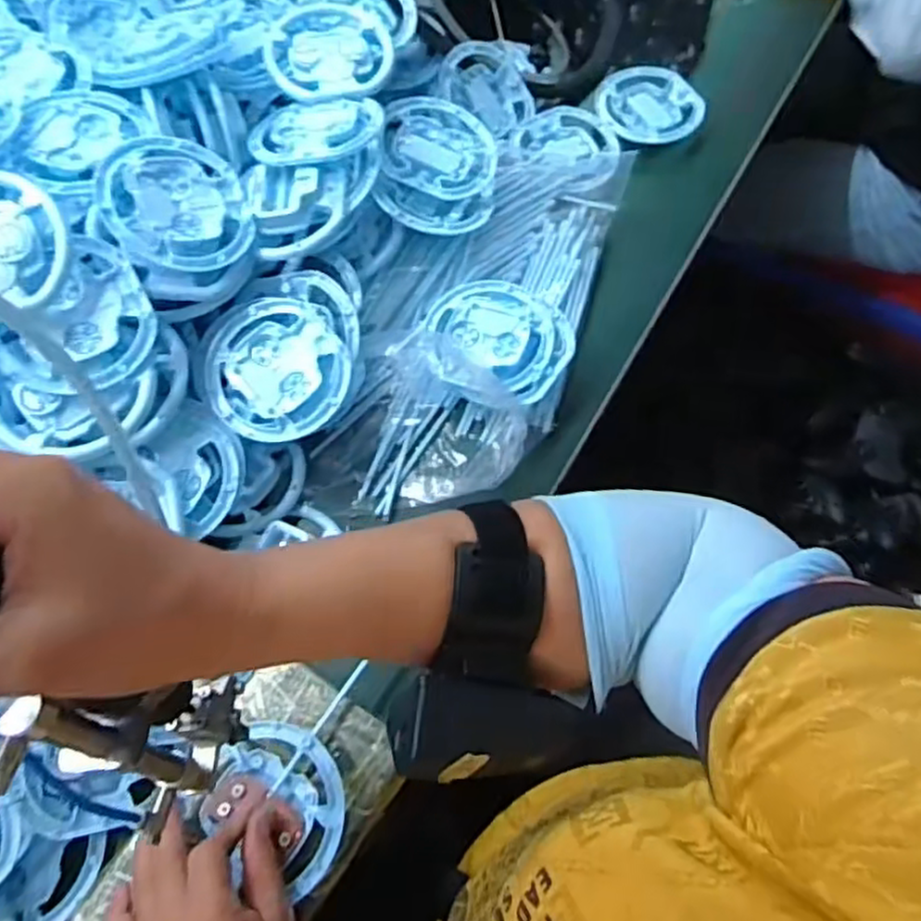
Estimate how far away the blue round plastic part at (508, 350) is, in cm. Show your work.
Edge pixels: (423, 329), (573, 329)
True size ~ 12.2 cm
Size in pixels = 573 - 423 = 150 px
Focal length ~ 720 px
Distance from the camera = focal length * true size / size in pixels = 720 * 12.2 / 150 = 58.6 cm
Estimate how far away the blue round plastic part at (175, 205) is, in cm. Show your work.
Edge pixels: (97, 205), (246, 205)
True size ~ 10.6 cm
Size in pixels = 246 - 97 = 149 px
Distance from the camera = focal length * true size / size in pixels = 720 * 10.6 / 149 = 51.2 cm
